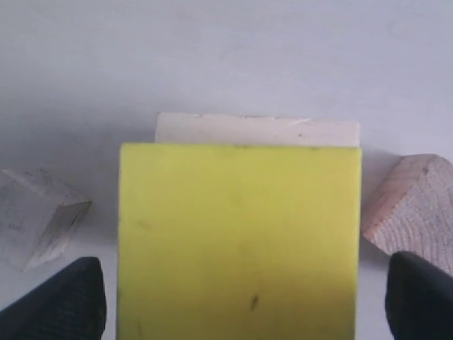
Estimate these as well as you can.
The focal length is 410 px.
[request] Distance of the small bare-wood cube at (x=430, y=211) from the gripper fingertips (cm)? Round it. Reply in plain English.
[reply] The gap is 10cm.
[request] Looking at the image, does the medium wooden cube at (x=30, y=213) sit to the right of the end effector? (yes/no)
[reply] No.
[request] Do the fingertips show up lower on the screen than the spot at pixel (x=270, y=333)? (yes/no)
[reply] No.
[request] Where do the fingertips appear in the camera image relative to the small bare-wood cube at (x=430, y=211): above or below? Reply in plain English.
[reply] In the camera image, the fingertips are below the small bare-wood cube at (x=430, y=211).
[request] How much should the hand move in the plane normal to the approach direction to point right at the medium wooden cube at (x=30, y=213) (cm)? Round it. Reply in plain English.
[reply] Move 11cm left and 2cm down.
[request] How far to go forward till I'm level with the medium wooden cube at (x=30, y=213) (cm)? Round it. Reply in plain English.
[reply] 9cm more.
